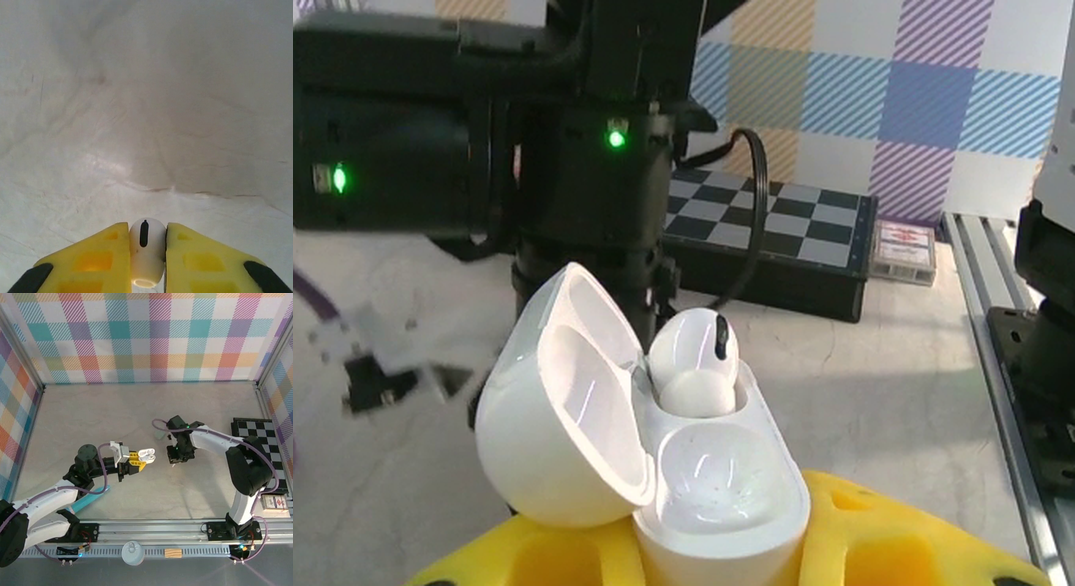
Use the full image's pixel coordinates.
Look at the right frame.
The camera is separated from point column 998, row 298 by 0.548 m.
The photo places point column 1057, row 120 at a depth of 0.334 m.
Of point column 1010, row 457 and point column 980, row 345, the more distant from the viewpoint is point column 980, row 345.
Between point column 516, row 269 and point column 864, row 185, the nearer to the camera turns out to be point column 516, row 269.
